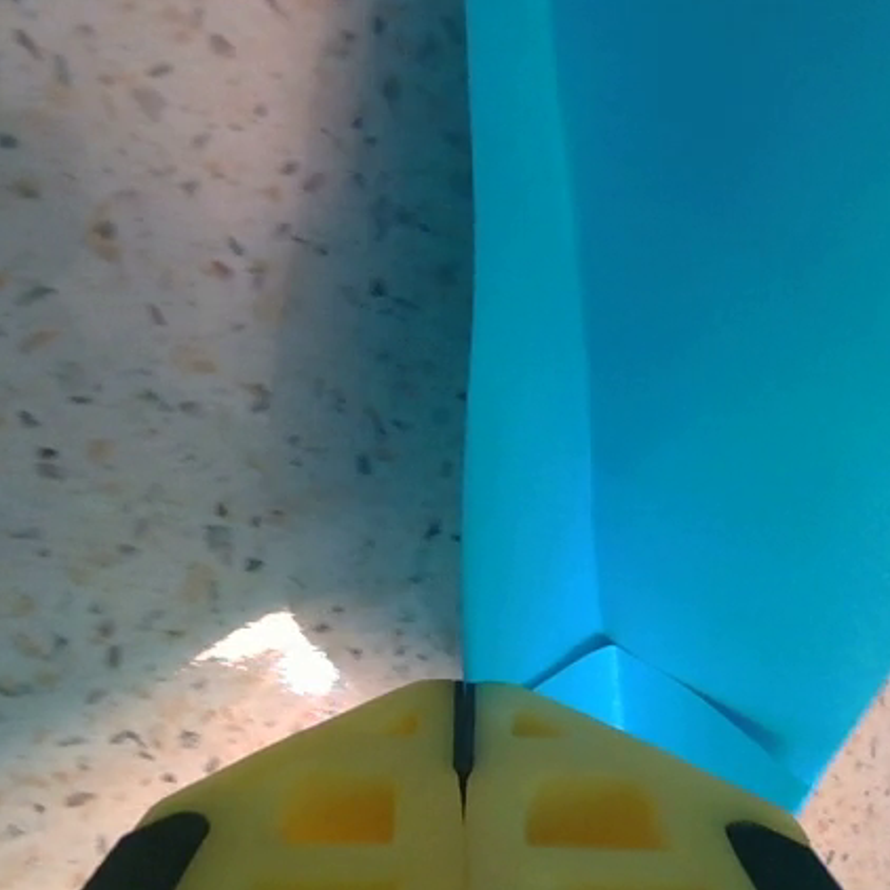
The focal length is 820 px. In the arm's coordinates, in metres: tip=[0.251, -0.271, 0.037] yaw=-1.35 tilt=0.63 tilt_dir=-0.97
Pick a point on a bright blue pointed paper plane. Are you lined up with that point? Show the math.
Bright blue pointed paper plane: pixel (804, 182)
Spot straight below the gripper: (356, 625)
Error right in the picture ≈ 0.039 m
Error up in the picture ≈ 0.060 m
Picture right, in the arm's axes = (cos(yaw), sin(yaw)) = (cos(-1.35), sin(-1.35)) = (0.219, -0.976)
Picture up, in the arm's axes = (-sin(yaw), cos(yaw)) = (0.976, 0.219)
Move = error right * picture right + error up * picture up = 0.039 * (0.219, -0.976) + 0.060 * (0.976, 0.219) = (0.067, -0.025) m
Goal = tip + move = (0.251, -0.271) + (0.067, -0.025) = (0.318, -0.296) m
Length of the move = sqrt(0.067^2 + (-0.025)^2) = 0.072 m
Lined up (within 0.02 m)? 0.072 >= 0.02, so no
